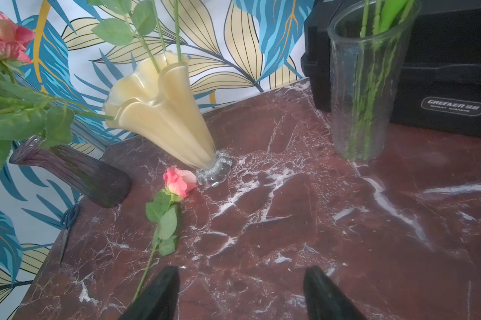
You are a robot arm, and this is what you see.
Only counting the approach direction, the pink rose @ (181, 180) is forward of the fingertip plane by 11.4 inches.
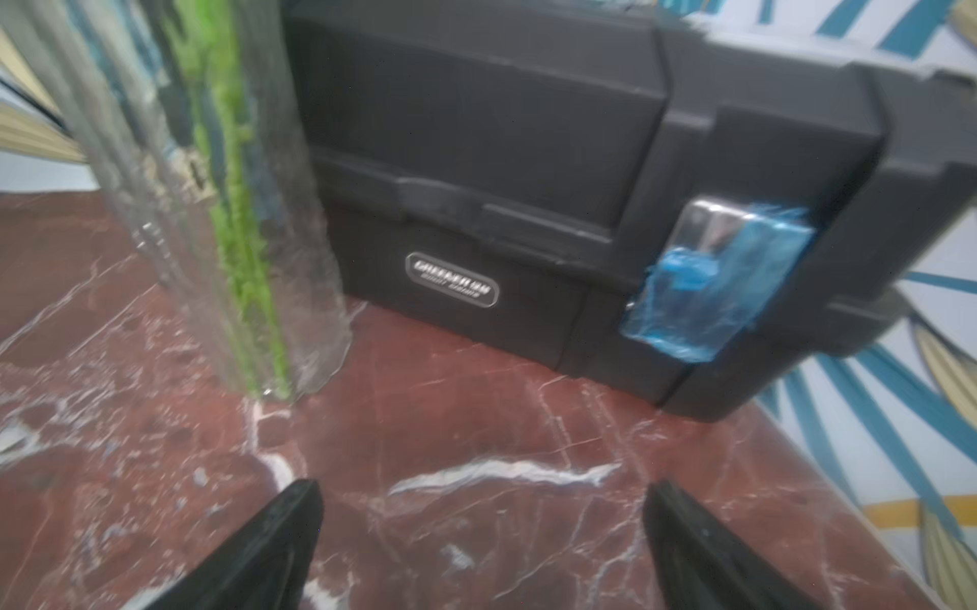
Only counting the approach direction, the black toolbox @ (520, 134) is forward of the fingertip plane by 3.9 inches.
